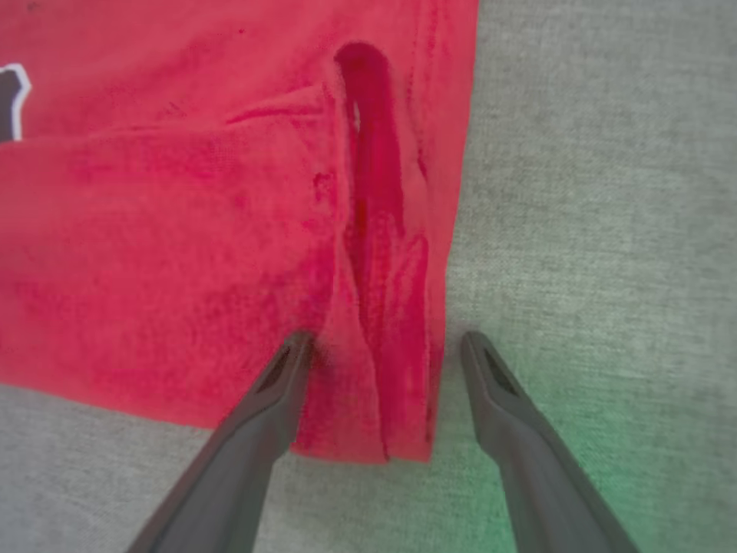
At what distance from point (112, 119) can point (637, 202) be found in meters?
0.152

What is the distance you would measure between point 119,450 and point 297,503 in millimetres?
55

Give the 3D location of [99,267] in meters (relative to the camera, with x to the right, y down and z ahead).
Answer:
(-0.079, -0.003, 0.112)

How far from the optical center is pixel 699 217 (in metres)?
0.091

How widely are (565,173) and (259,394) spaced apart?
0.302ft

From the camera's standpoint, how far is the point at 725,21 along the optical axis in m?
0.096

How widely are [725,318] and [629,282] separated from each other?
24 millimetres

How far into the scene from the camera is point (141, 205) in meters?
0.109

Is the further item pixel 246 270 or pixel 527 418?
pixel 246 270

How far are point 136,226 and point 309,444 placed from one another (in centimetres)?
7.8

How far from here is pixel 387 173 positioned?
0.099 metres

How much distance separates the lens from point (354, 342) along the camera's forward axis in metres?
0.097

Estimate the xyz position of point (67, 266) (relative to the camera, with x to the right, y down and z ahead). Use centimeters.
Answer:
(-9.0, -0.3, 11.4)

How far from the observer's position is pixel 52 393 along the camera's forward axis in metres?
0.115

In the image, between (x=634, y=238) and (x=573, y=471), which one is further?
(x=634, y=238)

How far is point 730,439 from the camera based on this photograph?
86 mm

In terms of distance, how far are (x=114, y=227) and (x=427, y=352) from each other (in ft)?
0.311

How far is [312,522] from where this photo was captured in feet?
0.328

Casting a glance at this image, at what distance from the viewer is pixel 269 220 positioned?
104mm

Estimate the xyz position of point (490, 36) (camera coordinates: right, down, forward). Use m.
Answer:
(0.034, -0.068, 0.105)
